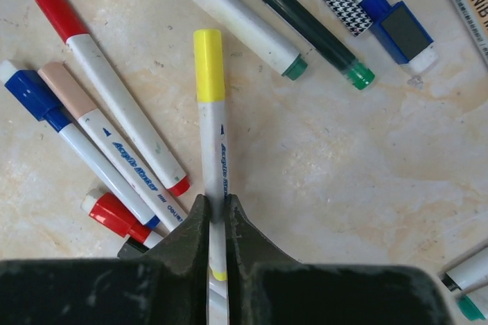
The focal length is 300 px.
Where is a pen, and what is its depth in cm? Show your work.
Location: (21, 79)
Endpoints: (3, 61), (157, 222)
Apparent span = √((157 - 3)² + (222 - 61)²) = 223 px
Actual span ≈ 11.2 cm
Distance = focal length · actual span / apparent span = 300 · 11.2 / 223 = 15.1 cm
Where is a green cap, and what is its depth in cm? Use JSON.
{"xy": [296, 68], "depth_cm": 13.7}
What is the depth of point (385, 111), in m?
0.145
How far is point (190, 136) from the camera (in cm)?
15.8
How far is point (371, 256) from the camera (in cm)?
16.6
